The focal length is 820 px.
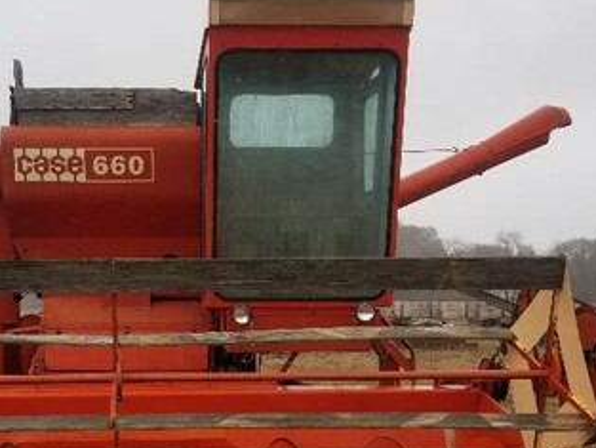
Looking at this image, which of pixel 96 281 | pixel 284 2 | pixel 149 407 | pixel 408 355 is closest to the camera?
pixel 96 281

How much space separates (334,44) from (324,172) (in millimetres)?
718

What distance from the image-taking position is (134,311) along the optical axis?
16.2 feet

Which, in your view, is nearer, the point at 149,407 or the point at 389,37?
the point at 149,407

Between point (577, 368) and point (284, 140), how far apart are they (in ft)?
8.09

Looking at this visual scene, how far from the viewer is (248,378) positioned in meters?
3.47

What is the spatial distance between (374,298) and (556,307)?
1775mm

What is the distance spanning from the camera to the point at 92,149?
5.10m

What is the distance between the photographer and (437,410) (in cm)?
366

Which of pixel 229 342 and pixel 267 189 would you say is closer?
pixel 229 342

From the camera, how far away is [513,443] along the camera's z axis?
350 centimetres

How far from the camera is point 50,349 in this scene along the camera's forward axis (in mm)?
4442

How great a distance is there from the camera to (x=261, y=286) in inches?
107

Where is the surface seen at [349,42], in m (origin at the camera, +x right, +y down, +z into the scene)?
(0.27, -1.01, 4.91)

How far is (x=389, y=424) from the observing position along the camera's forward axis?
2.95 m

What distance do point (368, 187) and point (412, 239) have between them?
78165mm

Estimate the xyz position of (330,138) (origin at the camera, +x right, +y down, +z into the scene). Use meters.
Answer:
(0.18, -0.50, 5.03)

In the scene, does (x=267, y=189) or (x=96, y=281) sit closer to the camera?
(x=96, y=281)

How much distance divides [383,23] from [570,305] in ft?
7.96

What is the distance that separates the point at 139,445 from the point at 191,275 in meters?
0.98

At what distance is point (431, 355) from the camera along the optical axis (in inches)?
669

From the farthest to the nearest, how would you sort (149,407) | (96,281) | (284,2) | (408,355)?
(408,355), (284,2), (149,407), (96,281)

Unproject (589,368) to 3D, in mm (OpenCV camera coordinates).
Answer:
(1115, 572, 3350)
